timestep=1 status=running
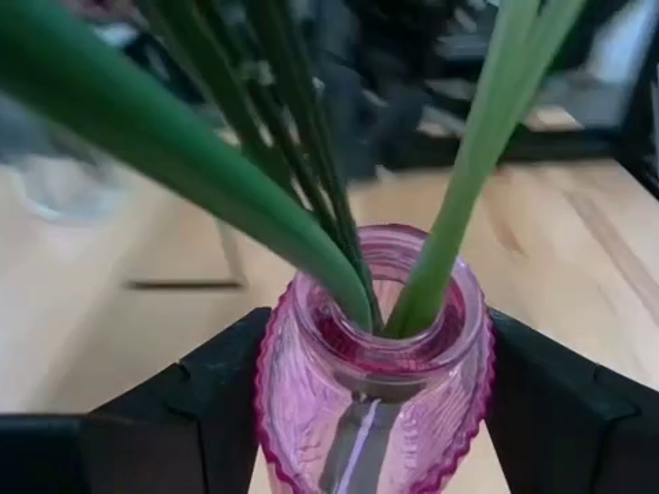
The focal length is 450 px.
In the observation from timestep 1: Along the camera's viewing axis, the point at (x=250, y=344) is 0.084m out.
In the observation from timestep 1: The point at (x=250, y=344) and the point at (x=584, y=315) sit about 0.370m from each other.
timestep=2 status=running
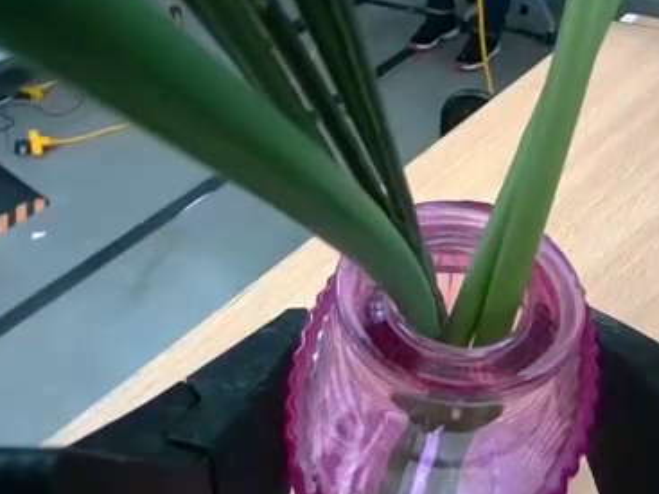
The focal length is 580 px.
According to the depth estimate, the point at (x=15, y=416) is 1.377m from the camera.
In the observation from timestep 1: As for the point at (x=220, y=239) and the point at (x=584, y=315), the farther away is the point at (x=220, y=239).
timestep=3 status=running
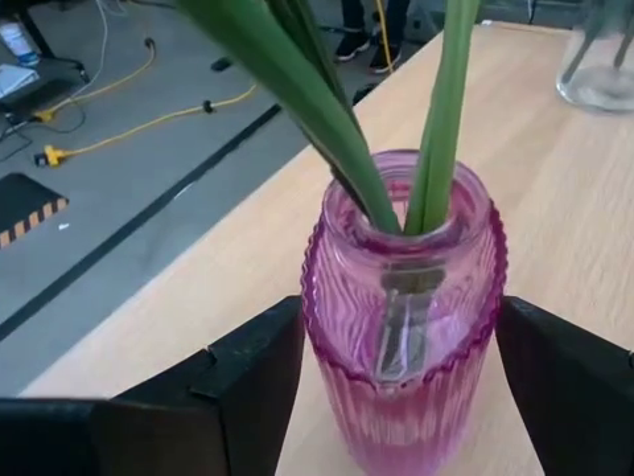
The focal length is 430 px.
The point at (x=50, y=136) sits 2.337m from the camera.
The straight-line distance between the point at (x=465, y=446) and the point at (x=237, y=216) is 0.142m.
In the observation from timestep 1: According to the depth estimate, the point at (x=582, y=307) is 0.382m from the camera.
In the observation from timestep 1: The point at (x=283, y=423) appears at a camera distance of 0.080m.
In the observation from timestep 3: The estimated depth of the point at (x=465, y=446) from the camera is 0.126m.
